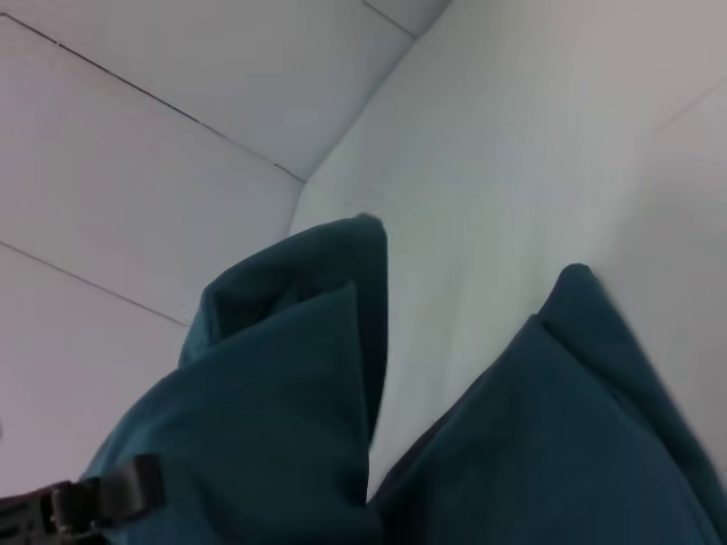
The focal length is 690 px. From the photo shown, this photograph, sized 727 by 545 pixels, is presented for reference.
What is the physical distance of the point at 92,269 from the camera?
104.6 cm

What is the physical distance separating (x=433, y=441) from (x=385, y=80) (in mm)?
817

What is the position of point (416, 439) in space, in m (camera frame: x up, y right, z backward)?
(-0.120, 0.033, -0.500)

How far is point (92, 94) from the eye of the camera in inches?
45.69

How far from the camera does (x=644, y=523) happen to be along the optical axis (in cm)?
29.2

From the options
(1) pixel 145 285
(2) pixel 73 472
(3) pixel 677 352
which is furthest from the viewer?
(1) pixel 145 285

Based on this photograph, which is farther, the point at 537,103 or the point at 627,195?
the point at 537,103

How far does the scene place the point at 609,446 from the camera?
32.8cm

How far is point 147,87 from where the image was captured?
47.25 inches

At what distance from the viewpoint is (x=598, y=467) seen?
330mm

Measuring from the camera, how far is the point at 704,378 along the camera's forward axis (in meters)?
0.300

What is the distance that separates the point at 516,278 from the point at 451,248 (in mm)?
129

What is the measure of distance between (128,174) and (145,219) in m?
0.084

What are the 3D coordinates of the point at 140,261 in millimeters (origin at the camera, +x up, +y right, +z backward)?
(21, -365, -1094)

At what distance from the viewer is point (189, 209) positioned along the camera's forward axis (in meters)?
1.182

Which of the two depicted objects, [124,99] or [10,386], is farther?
[124,99]

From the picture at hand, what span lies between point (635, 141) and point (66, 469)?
2.673 ft

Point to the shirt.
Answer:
[273, 420]
